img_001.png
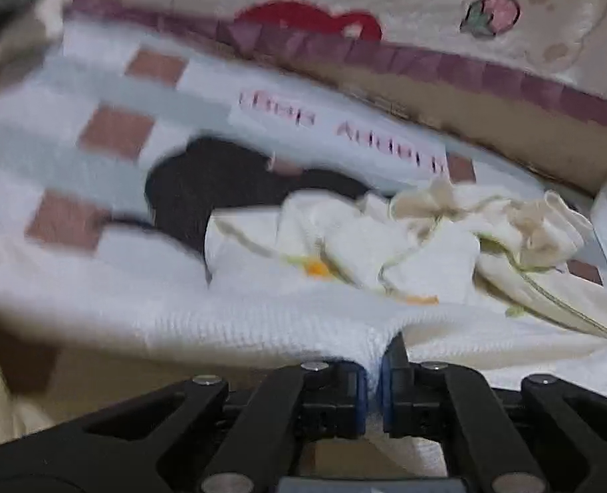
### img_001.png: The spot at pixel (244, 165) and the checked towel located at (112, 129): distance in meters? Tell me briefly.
It comes to 0.14 metres.

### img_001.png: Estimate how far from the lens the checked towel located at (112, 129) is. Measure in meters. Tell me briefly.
Depth: 0.48 metres.

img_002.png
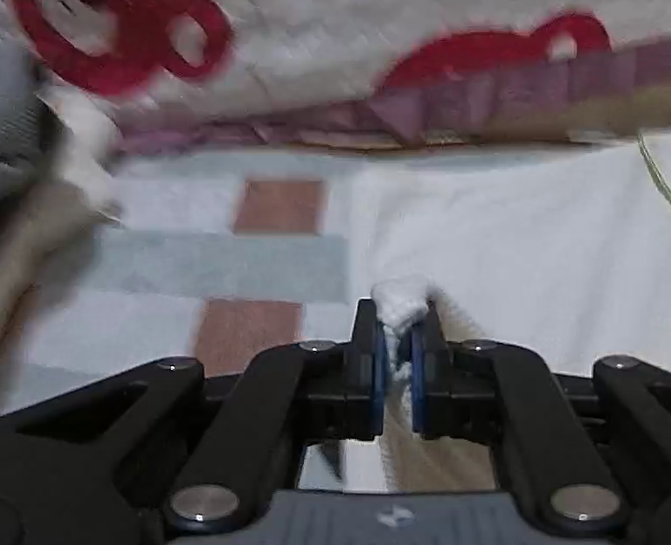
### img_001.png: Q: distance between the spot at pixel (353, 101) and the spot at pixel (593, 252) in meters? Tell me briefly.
My estimate is 0.40 metres.

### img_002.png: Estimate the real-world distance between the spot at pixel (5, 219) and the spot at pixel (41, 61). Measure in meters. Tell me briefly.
It's about 0.21 metres.

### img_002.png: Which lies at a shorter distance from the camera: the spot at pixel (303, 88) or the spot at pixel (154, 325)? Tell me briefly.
That's the spot at pixel (154, 325).

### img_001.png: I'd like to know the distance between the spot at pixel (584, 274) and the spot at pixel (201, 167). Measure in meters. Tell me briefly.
Close to 0.49 metres.

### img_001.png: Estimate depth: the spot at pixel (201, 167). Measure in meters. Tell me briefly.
The camera is 0.49 metres from the spot at pixel (201, 167).

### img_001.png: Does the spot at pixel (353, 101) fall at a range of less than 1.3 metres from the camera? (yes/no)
yes

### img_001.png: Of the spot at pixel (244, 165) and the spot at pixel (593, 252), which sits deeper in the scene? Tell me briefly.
the spot at pixel (593, 252)

